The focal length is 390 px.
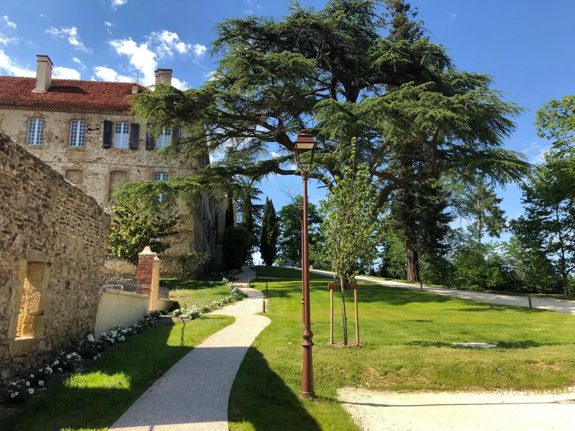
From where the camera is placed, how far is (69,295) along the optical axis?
8.08 meters

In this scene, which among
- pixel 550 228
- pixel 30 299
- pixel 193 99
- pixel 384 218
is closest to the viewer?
pixel 30 299

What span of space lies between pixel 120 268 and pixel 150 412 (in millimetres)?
22592

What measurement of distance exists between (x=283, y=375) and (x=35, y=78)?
1263 inches

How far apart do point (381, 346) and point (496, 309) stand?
10.0m

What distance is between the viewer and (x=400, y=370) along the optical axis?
7887 millimetres

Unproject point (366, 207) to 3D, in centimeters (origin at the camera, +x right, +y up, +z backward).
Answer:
(210, 21, -1029)

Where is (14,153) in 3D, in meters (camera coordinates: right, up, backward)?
(-4.20, 0.95, -5.95)

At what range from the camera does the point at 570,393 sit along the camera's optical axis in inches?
289

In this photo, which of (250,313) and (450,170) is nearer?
(250,313)

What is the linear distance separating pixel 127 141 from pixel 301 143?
2387 cm

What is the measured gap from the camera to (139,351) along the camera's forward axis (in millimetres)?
8531

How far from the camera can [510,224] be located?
26609 mm

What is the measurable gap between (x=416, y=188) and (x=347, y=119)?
1271cm

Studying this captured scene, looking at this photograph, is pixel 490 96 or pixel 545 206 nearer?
pixel 490 96

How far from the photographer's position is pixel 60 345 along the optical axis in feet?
25.2

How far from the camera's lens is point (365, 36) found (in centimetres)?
2241

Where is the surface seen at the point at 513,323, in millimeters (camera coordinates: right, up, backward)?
(7997, -3807, -13641)

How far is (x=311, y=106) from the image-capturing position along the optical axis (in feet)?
66.0

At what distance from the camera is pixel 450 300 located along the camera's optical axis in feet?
64.7

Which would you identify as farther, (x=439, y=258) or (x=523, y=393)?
(x=439, y=258)

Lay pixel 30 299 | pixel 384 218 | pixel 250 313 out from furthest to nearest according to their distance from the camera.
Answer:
pixel 250 313 → pixel 384 218 → pixel 30 299

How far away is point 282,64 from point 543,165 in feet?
62.6
